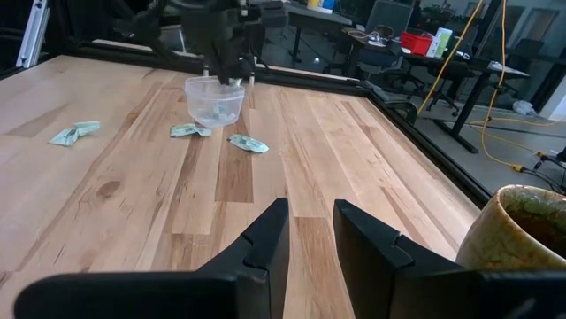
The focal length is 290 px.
In the gripper's forward direction, the gap from the tips to the brown opaque cup measures 2.1 inches.
The lateral and vertical move bringing the gripper in line with the brown opaque cup is 5.2 inches to the right and 2.1 inches down.
